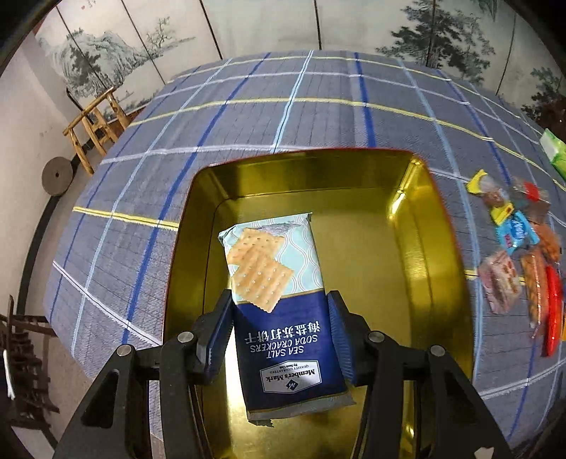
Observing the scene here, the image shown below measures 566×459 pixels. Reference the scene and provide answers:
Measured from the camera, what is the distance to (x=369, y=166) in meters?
0.15

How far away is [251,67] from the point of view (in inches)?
13.99

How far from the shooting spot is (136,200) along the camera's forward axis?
0.23 meters

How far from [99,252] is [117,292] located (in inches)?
3.01

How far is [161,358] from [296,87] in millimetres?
366

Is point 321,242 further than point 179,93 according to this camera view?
No

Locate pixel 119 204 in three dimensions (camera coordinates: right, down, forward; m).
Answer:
(-0.222, -0.049, 0.235)

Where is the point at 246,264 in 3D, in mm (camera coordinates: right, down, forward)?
(-19, 13, 115)

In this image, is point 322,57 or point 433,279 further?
point 322,57

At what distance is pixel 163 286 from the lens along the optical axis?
17.4cm

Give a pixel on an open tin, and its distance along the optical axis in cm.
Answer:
(417,226), 15.0 cm

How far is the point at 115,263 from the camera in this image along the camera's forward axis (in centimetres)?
19.5

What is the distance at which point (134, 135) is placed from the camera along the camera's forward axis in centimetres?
31.7

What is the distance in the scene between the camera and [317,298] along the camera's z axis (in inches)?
4.22

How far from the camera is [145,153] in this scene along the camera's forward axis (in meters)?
0.27

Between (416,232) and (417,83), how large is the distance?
0.34 m

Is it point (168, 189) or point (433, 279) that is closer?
point (433, 279)

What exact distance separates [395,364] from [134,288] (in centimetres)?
22.2
